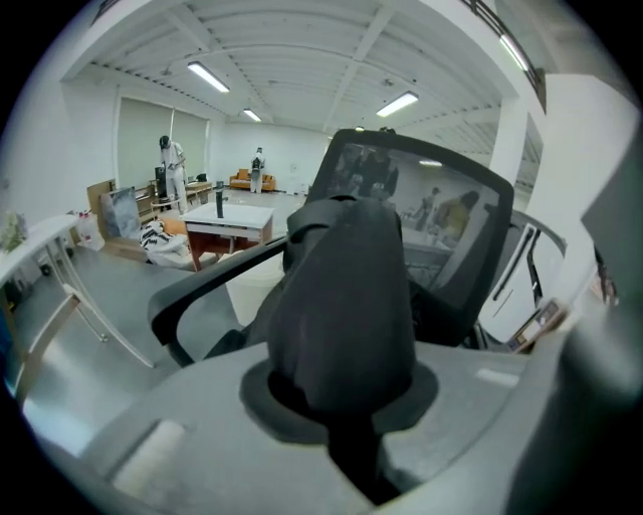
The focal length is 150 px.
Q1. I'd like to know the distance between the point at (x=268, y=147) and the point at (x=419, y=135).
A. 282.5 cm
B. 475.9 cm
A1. B.

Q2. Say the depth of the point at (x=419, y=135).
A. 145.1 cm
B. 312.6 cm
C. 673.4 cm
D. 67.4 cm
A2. B.

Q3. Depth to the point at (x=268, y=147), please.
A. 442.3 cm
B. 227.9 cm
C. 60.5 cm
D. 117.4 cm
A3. A.

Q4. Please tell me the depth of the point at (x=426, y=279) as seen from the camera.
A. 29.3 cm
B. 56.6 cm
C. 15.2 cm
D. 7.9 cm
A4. A.

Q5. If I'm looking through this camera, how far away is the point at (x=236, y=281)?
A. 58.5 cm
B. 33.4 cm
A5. A.

